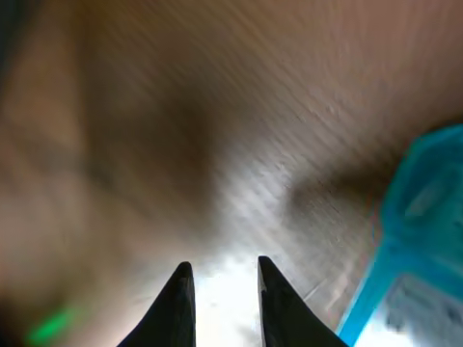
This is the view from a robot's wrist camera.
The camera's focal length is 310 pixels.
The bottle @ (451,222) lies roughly 0.07 m from the fingertips.
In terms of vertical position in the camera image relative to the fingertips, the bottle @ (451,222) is further up.
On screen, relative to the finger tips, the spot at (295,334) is lower.
